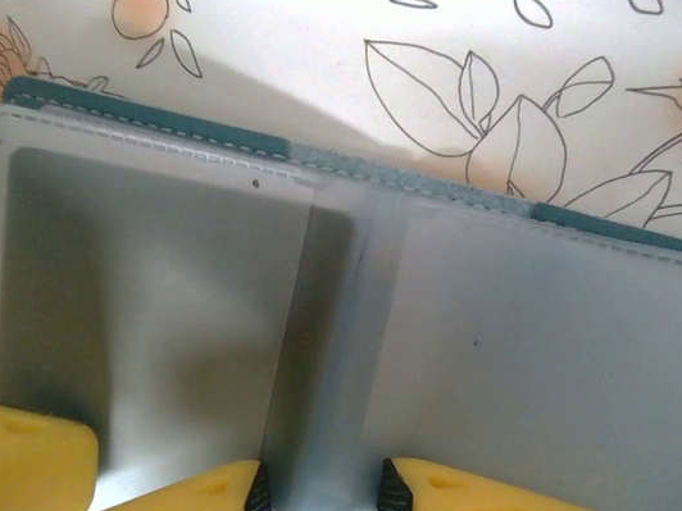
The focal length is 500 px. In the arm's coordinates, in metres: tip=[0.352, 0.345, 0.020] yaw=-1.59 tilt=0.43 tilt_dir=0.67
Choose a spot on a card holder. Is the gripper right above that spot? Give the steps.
Card holder: pixel (214, 293)
Going straight down, the gripper lands at: (329, 480)
Error right in the image ≈ -0.019 m
Error up in the image ≈ 0.036 m
Image right, in the arm's axes = (cos(yaw), sin(yaw)) = (cos(-1.59), sin(-1.59)) = (-0.019, -1.000)
Image up, in the arm's axes = (-sin(yaw), cos(yaw)) = (1.000, -0.019)
Move = error right × image right + error up × image up = -0.019 × (-0.019, -1.000) + 0.036 × (1.000, -0.019) = (0.036, 0.018) m
Goal = tip + move = (0.352, 0.345) + (0.036, 0.018) = (0.388, 0.363) m
Length of the move = √(0.036² + 0.018²) = 0.040 m
Lined up (within 0.02 m)? 0.040 ≥ 0.02, so no
